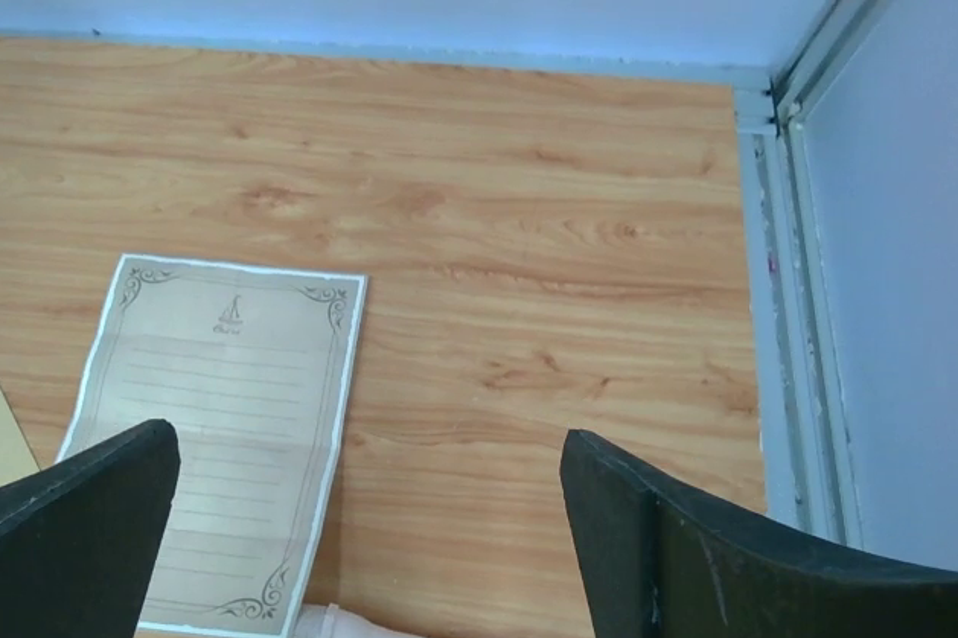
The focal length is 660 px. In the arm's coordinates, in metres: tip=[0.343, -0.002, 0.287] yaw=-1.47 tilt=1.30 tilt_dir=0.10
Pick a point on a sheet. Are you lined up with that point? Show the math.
Sheet: pixel (221, 354)
Where the gripper would land, going straight down: (395, 573)
Gap right in the image ≈ -0.122 m
Gap up in the image ≈ 0.148 m
Image right, in the arm's axes = (cos(yaw), sin(yaw)) = (cos(-1.47), sin(-1.47)) = (0.101, -0.995)
Image up, in the arm's axes = (-sin(yaw), cos(yaw)) = (0.995, 0.101)
Move = gap right × image right + gap up × image up = -0.122 × (0.101, -0.995) + 0.148 × (0.995, 0.101) = (0.135, 0.136) m
Goal = tip + move = (0.343, -0.002) + (0.135, 0.136) = (0.478, 0.134) m
Distance to move = √(0.135² + 0.136²) = 0.192 m
Lined up (within 0.02 m)? 0.192 ≥ 0.02, so no
